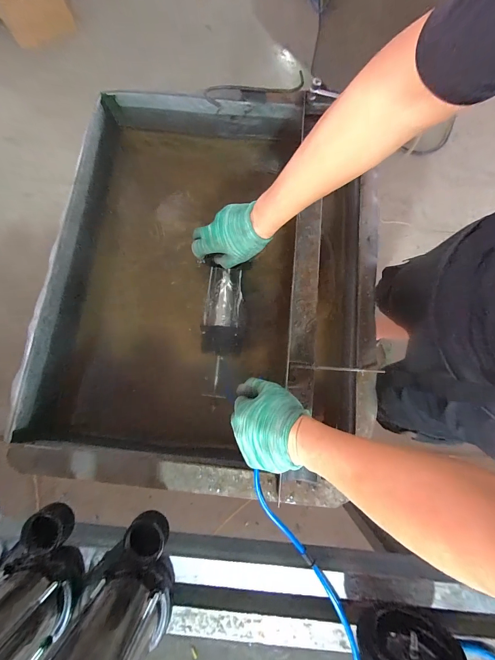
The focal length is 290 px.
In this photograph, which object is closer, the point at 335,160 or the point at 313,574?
the point at 335,160

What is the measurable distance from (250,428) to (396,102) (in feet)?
1.353

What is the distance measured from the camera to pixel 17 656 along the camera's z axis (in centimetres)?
34.9

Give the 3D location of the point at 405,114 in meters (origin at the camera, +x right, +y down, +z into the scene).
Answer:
(0.170, -0.233, 0.292)

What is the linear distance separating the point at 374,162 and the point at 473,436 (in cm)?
44.0

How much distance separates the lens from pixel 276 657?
1.415 feet

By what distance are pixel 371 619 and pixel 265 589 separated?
0.145 meters

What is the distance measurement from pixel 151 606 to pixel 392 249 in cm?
143.5

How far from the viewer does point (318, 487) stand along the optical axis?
45.6 cm

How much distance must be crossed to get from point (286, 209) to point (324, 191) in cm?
6.0

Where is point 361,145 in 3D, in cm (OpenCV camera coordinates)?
(13.8, -22.4, 33.1)

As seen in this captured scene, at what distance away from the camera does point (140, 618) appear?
0.373m

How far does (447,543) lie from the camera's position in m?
0.197

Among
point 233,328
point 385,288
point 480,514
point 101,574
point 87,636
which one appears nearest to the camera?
point 480,514

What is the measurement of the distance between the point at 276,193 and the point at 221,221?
11.3 cm

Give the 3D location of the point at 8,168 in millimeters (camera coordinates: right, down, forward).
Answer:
(-1373, -942, 1619)

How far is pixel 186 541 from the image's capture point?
0.479m

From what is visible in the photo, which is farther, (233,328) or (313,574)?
(233,328)

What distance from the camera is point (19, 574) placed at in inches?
15.78

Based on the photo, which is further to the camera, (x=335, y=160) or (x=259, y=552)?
(x=259, y=552)

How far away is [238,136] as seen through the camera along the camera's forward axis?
0.658 meters

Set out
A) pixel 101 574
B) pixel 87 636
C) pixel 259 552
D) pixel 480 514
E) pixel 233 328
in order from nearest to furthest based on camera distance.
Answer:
1. pixel 480 514
2. pixel 87 636
3. pixel 101 574
4. pixel 259 552
5. pixel 233 328

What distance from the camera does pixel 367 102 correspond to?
292 millimetres
